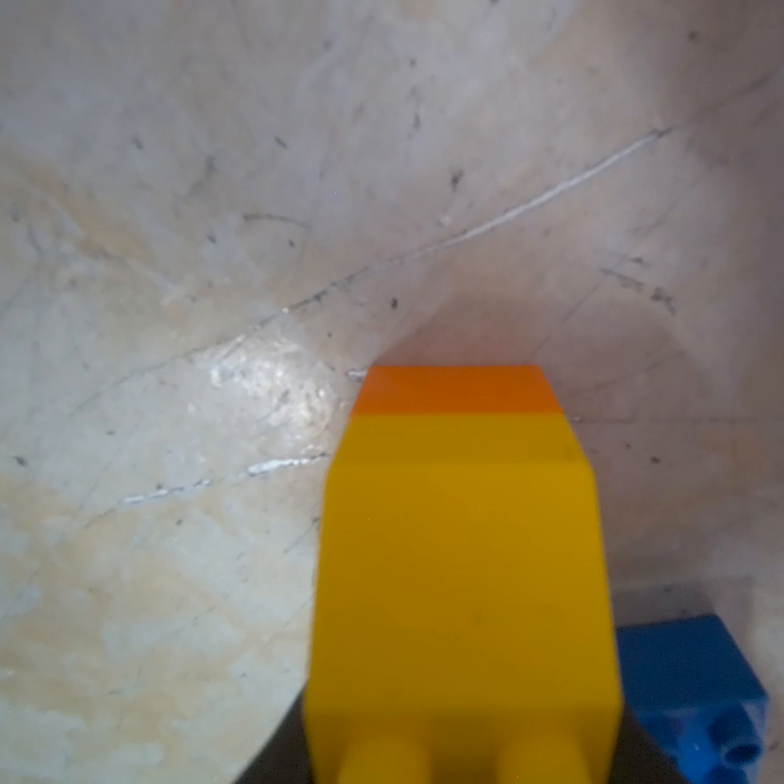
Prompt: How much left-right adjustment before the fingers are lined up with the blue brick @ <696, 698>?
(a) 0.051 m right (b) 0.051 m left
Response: (a)

